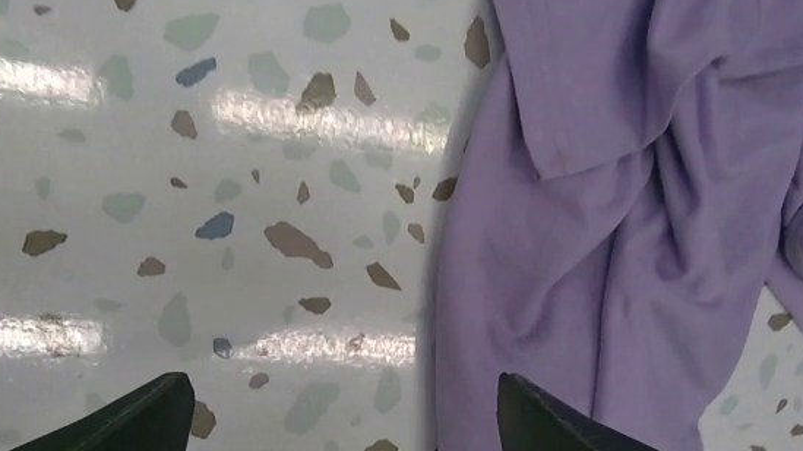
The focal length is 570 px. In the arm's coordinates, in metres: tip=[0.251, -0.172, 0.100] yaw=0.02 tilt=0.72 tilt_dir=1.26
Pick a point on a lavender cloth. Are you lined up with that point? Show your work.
Lavender cloth: pixel (645, 177)
Spot straight below the gripper: (287, 313)
Gap right in the picture ≈ 0.155 m
Gap up in the picture ≈ 0.058 m
Picture right, in the arm's axes = (cos(yaw), sin(yaw)) = (cos(0.02), sin(0.02)) = (1.000, 0.020)
Picture up, in the arm's axes = (-sin(yaw), cos(yaw)) = (-0.020, 1.000)
Move = gap right × picture right + gap up × picture up = 0.155 × (1.000, 0.020) + 0.058 × (-0.020, 1.000) = (0.154, 0.061) m
New position = tip + move = (0.251, -0.172) + (0.154, 0.061) = (0.405, -0.111) m
Distance to move = √(0.154² + 0.061²) = 0.166 m
Lined up (within 0.02 m)? 0.166 ≥ 0.02, so no
